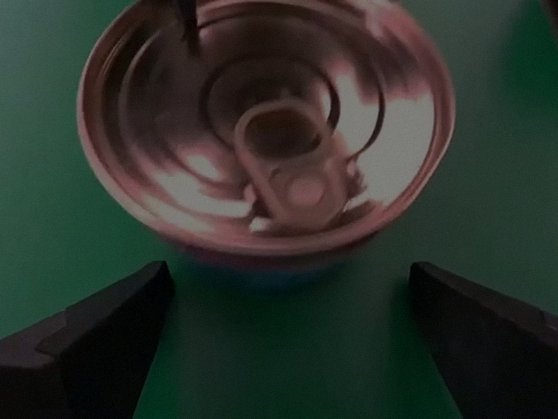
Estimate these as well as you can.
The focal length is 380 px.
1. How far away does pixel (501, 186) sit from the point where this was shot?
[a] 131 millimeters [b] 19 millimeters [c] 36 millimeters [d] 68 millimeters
[a] 131 millimeters
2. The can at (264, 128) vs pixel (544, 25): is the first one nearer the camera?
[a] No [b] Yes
[b] Yes
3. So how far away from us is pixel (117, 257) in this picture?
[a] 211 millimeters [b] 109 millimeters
[b] 109 millimeters
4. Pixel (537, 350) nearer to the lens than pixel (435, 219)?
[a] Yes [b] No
[a] Yes
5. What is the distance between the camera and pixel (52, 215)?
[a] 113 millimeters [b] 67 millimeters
[a] 113 millimeters
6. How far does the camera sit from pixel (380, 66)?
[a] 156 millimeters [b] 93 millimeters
[b] 93 millimeters
